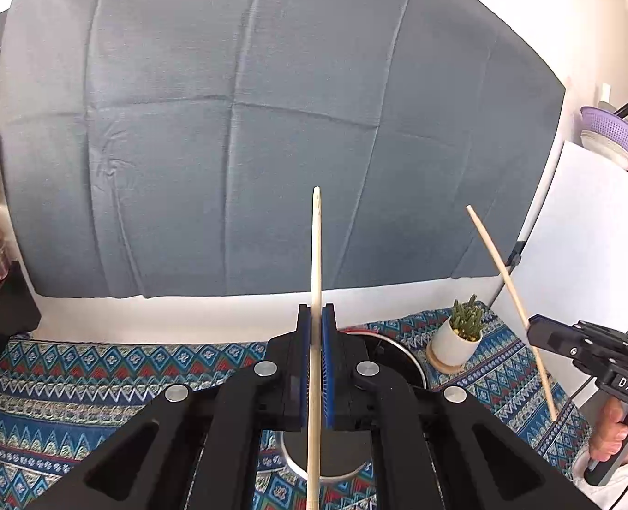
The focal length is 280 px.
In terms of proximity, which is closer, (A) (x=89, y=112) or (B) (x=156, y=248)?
(A) (x=89, y=112)

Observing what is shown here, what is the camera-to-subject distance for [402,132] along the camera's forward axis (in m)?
0.394

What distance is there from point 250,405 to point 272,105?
0.340 metres

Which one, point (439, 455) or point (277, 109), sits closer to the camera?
point (439, 455)

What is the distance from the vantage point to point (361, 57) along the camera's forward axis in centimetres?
31.1

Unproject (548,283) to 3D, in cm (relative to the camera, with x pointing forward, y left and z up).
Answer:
(65.1, -72.1, -9.8)

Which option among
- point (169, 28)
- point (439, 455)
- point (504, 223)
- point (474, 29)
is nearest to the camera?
point (439, 455)

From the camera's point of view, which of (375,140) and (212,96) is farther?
(375,140)

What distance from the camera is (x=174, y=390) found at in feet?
0.220

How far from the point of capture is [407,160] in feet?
1.395

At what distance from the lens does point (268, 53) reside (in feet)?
0.909

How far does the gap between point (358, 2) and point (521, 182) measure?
1.907 feet

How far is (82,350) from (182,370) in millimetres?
162

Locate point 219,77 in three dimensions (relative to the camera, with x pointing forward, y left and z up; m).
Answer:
(0.276, 0.112, 0.210)

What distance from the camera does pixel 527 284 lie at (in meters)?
0.723

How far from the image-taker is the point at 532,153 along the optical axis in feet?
1.734

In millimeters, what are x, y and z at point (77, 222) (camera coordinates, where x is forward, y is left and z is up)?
(305, 343, 43)

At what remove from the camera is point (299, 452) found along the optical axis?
0.789 feet

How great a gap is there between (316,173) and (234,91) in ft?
0.529

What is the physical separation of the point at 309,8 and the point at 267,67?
0.100 m

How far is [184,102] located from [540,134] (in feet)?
2.543

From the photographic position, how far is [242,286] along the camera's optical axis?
467mm

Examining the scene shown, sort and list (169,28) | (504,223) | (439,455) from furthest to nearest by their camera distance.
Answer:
(504,223), (169,28), (439,455)
